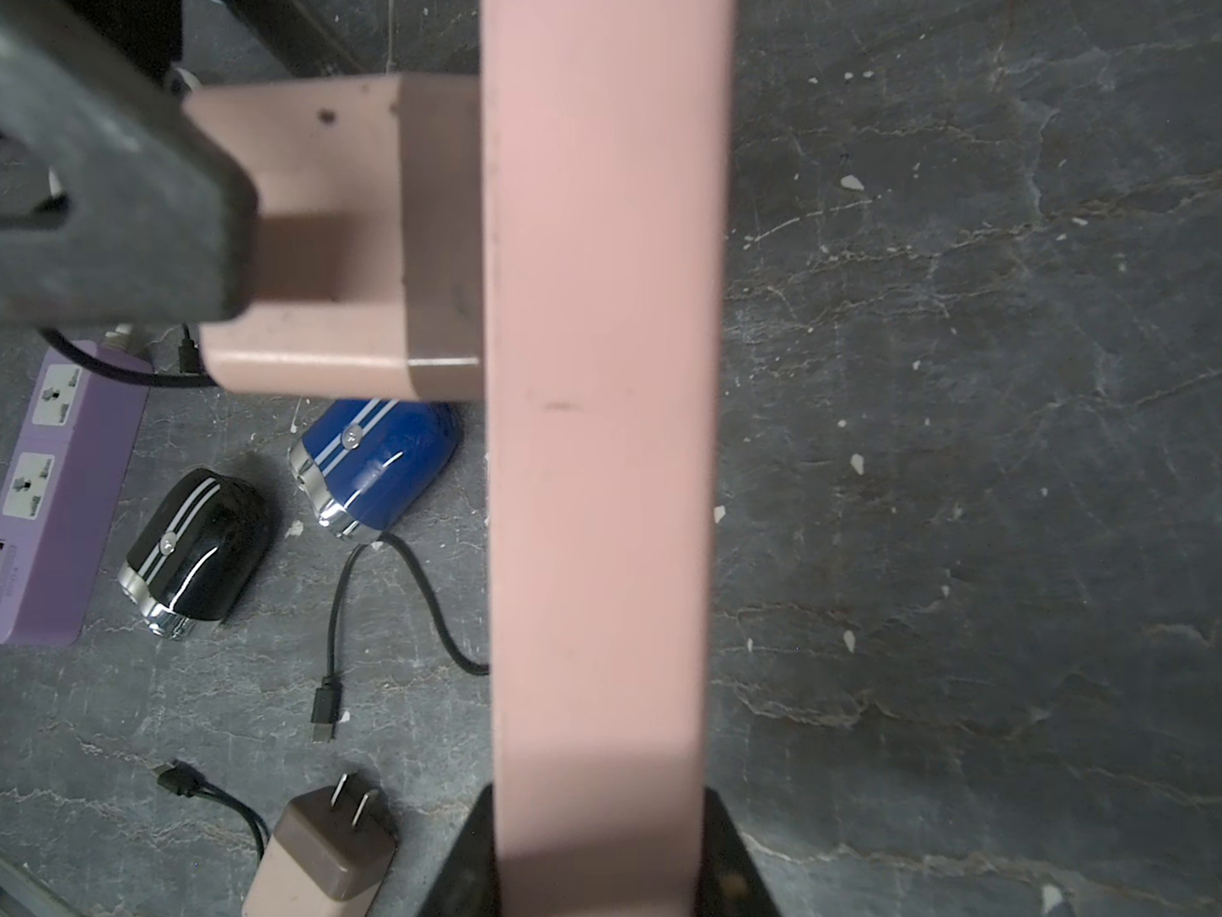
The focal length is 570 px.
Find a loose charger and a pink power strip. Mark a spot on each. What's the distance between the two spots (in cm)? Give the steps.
Loose charger: pixel (319, 877), depth ≈ 20.4 cm
Pink power strip: pixel (600, 420), depth ≈ 6.0 cm
Offset in the image plane ≈ 17.2 cm
Depth offset = 20.4 − 6.0 = 14.4 cm
Distance = √(offset in the image plane² + depth offset²) = √(17.2² + 14.4²) = 22.4 cm
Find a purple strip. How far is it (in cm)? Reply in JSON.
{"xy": [51, 489], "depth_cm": 30.2}
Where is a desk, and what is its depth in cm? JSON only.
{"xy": [1055, 509], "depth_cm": 17.9}
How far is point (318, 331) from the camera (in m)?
0.074
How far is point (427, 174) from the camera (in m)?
0.070
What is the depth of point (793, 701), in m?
0.191
